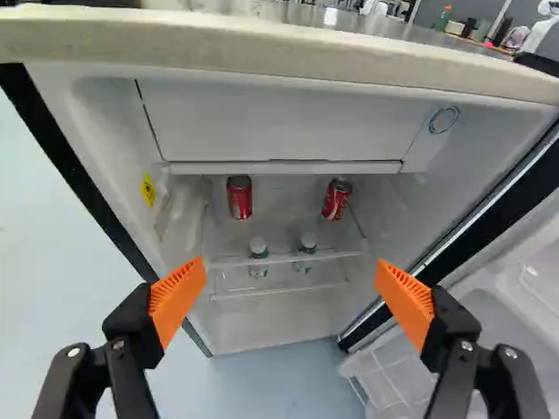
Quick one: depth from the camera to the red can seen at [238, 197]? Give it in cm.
49.1cm
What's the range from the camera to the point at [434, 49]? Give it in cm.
15.6cm
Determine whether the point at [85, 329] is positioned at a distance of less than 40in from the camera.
yes
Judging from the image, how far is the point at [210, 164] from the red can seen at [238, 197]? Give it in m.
0.205m
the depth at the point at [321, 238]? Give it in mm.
719mm
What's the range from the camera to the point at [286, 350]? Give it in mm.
680mm
